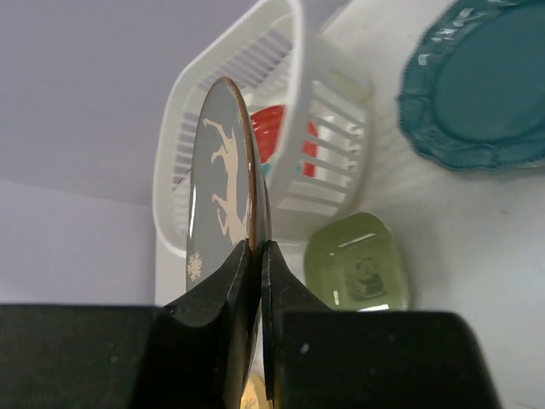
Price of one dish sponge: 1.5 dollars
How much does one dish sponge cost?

1.5 dollars

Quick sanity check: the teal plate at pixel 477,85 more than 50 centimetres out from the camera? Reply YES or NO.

NO.

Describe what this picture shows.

A dark gripper holds a grey plate with a pale animal design above a white surface, with a white slatted basket, a teal plate and a small green dish nearby.

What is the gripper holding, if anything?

It is holding a grey plate with a pale animal design, tilted up on its edge.

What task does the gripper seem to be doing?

Moving a plate

